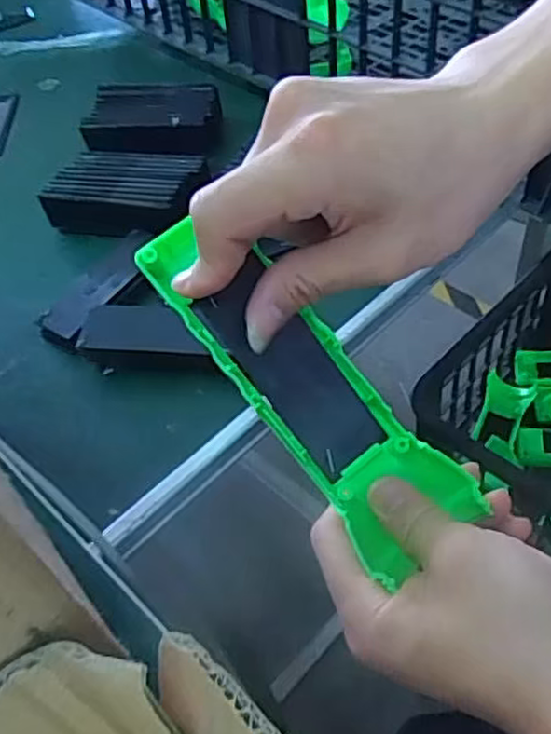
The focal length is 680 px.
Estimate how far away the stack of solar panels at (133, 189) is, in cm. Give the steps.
Edge pixels: (39, 192), (191, 197)
Real size ≈ 10.2 cm
Size in pixels = √((191 - 39)² + (197 - 192)²) = 152 px
Depth = focal length × real size / size in pixels = 680 × 10.2 / 152 = 45.6 cm
